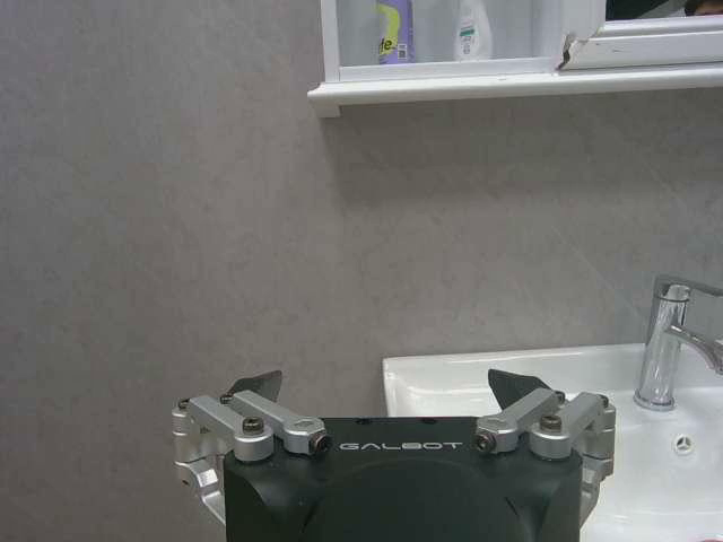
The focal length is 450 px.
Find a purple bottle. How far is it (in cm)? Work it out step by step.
Pixel: (390, 55)
Edges: (380, 32), (412, 31)
Size in pixels = √((412 - 380)² + (32 - 31)²) = 32 px
Physical size ≈ 4.0 cm
Distance from the camera = focal length · physical size / size in pixels = 450 · 4.0 / 32 = 56.2 cm
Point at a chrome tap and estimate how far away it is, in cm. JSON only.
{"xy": [669, 332], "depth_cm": 60.2}
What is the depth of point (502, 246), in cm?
67.0
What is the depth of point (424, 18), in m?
0.604
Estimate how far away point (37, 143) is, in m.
0.636
